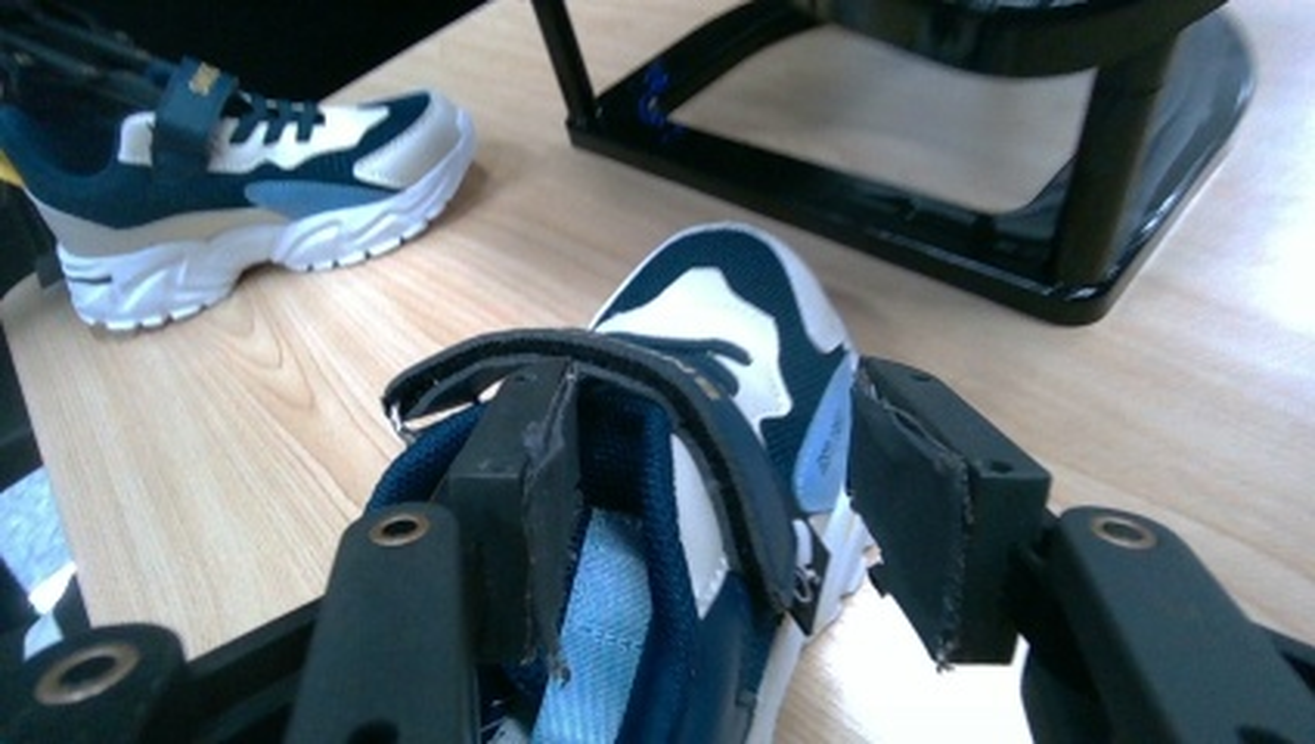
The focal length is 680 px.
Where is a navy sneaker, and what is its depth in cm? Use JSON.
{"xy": [231, 181], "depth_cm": 30.9}
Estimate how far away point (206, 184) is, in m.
0.306
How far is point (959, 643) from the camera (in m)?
0.074
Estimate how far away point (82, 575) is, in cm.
24.6
